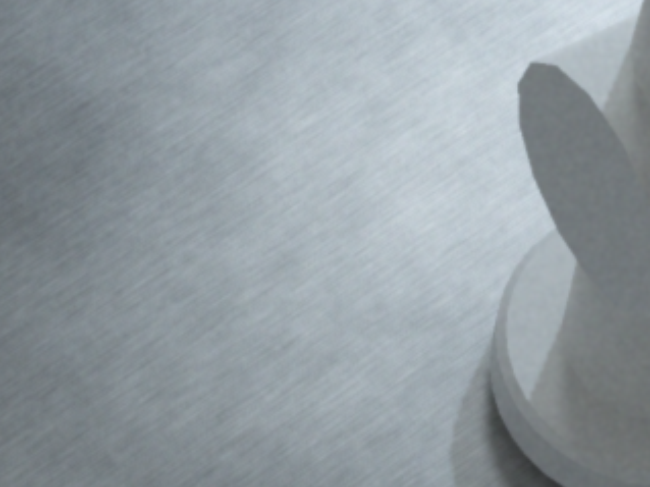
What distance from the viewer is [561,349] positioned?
1.114 m

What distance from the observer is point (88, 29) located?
4.013 ft

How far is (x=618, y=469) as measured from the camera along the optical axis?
3.578 ft

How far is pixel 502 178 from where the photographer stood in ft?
3.913

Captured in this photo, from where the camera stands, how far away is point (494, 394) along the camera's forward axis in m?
1.137

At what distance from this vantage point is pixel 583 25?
4.043ft
